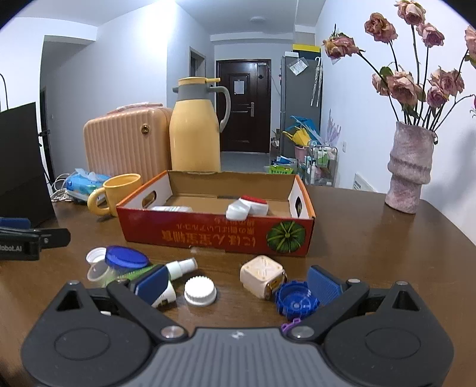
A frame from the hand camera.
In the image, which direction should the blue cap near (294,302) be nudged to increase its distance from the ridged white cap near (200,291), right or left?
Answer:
right
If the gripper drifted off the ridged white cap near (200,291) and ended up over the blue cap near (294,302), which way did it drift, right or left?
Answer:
right
